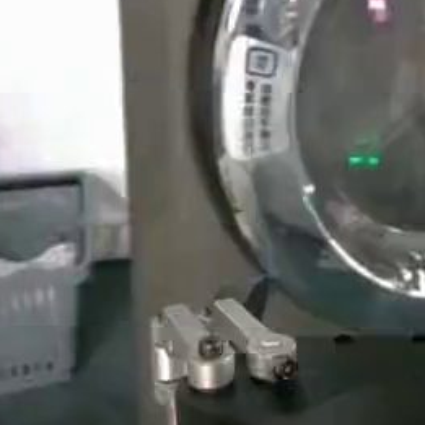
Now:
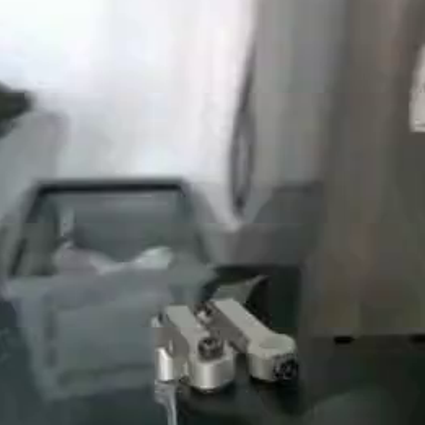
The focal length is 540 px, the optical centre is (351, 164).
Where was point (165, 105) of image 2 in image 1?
[57, 97]
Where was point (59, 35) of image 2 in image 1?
out of view
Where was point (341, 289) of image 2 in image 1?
[162, 292]
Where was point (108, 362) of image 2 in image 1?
out of view
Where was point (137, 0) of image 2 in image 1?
out of view
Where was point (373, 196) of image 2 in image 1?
[181, 197]
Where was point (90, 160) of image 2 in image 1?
out of view
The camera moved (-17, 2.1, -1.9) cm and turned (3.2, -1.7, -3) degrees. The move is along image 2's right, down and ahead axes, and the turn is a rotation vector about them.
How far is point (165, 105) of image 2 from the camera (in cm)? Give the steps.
Match in image 1: (57, 97)
Lens distortion: small
Corrected for the turn = (57, 97) rotated by (-3.2, 1.7, 3) degrees = (82, 114)
Parallax in x = 82 - 165 = -83 px
Pixels from centre = 82 - 351 = -269 px
Depth = (focal length * move right - pixels from centre * move ahead) / parallax = (540 * (-17) - (-269) * (-1.9)) / (-83) = (-9180 - 511.1) / (-83) = -9691.1 / (-83) = 116.8 cm
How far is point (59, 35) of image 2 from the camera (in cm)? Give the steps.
Match in image 1: out of view, so can't triangulate
Estimated depth ≈ 106.3 cm
